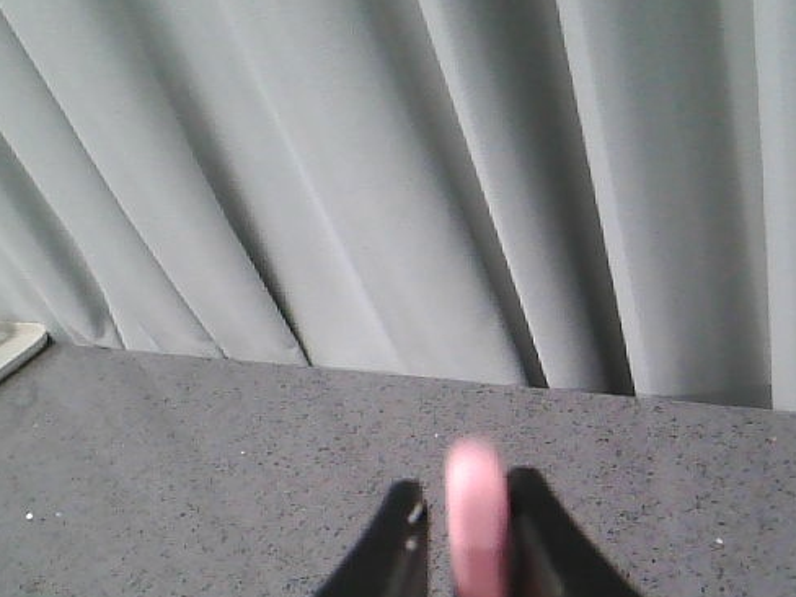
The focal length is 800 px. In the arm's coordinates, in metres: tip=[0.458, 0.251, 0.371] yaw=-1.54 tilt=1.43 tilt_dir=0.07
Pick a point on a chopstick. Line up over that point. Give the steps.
Chopstick: at (477, 579)
Where the gripper would land: below the picture
Offset right in the picture ~ 0.002 m
Offset up in the picture ~ -0.018 m, after correcting for the viewing angle (in raw pixels, the point is above the landing spot)
Picture right, in the arm's axes = (cos(yaw), sin(yaw)) = (cos(-1.54), sin(-1.54)) = (0.031, -1.000)
Picture up, in the arm's axes = (-sin(yaw), cos(yaw)) = (1.000, 0.031)
Move = offset right * picture right + offset up * picture up = 0.002 * (0.031, -1.000) + (-0.018) * (1.000, 0.031) = (-0.018, -0.003) m
New position = tip + move = (0.458, 0.251) + (-0.018, -0.003) = (0.440, 0.248) m
Distance to move = sqrt((-0.018)**2 + (-0.003)**2) = 0.018 m
Lined up before the move (within 0.02 m)? 0.018 < 0.02, so yes
